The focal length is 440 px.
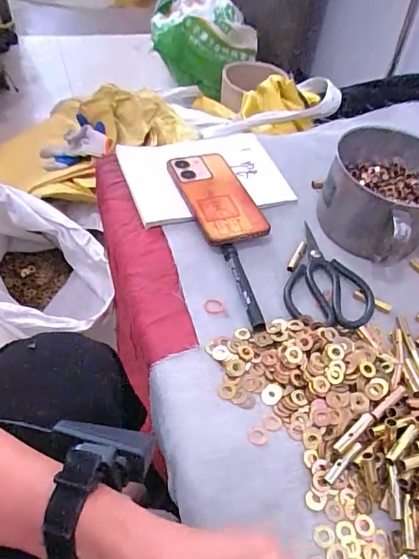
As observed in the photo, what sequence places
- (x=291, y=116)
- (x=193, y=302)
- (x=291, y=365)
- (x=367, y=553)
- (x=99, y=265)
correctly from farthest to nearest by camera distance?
(x=291, y=116) > (x=99, y=265) > (x=193, y=302) > (x=291, y=365) > (x=367, y=553)

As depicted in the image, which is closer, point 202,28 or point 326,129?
point 326,129

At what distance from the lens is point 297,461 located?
362 mm

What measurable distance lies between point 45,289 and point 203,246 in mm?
573

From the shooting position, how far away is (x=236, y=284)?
475 millimetres

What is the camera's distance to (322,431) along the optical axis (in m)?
0.375

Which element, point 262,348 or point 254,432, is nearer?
point 254,432

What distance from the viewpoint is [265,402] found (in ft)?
1.306

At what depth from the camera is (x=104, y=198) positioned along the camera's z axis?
0.540m

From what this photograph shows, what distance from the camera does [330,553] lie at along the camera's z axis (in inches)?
12.68

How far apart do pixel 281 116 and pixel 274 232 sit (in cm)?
40.4

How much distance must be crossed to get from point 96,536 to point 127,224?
35.3cm

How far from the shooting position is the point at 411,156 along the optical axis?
0.553 m

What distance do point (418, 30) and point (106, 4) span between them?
3.246 ft

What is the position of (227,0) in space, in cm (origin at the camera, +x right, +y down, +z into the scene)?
(4.8, -69.3, 118.3)

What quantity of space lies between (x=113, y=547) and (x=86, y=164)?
34.78 inches

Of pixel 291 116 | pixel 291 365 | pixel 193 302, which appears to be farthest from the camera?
pixel 291 116

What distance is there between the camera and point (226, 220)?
20.04 inches

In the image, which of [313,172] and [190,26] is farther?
[190,26]

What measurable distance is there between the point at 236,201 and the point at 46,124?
94.3cm

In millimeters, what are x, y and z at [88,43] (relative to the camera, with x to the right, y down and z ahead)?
(-373, -726, 1474)

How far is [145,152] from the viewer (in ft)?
1.951

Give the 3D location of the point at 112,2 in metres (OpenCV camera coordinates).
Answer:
(-0.310, -0.887, 1.539)
